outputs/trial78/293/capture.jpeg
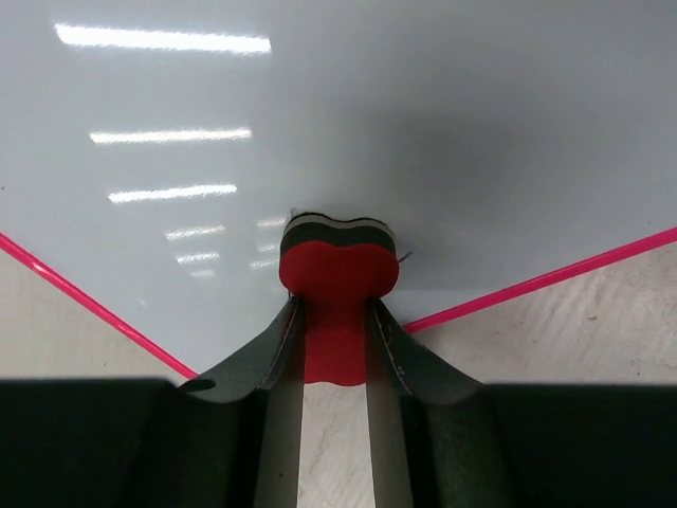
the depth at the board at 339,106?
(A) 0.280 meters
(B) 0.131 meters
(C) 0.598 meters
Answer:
B
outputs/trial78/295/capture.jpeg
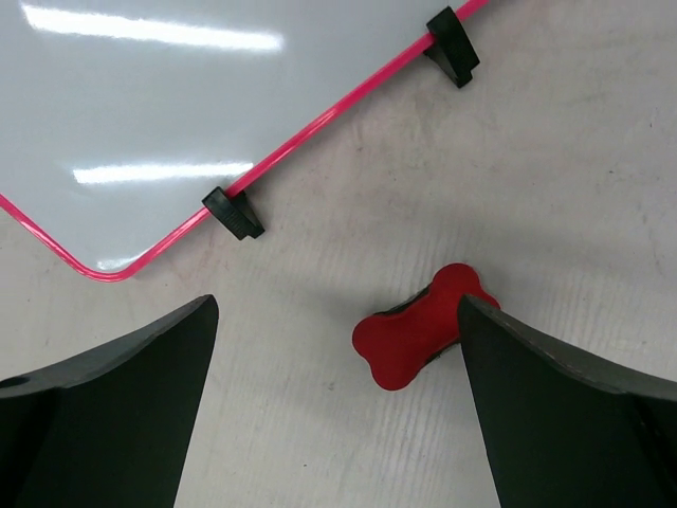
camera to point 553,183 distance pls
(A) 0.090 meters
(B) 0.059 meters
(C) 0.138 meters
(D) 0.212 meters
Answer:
D
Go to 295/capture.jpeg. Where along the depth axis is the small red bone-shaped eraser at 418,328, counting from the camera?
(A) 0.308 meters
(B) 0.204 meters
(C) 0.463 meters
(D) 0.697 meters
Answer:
B
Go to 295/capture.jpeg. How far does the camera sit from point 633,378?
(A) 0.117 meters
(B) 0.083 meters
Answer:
B
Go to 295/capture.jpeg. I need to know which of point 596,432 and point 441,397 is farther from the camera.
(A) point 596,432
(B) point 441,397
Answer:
B
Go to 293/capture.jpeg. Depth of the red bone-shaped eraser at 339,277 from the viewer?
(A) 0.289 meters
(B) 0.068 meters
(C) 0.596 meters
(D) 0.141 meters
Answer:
D
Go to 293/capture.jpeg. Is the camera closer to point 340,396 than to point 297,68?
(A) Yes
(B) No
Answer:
B
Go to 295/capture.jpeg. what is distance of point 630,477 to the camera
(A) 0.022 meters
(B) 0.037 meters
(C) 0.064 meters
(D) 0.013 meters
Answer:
C
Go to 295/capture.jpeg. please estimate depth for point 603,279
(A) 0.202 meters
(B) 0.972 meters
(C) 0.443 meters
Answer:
A
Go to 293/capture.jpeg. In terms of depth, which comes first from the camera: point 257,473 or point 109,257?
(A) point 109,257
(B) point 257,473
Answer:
B
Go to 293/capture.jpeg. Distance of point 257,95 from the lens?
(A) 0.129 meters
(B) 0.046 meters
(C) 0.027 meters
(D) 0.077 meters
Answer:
A
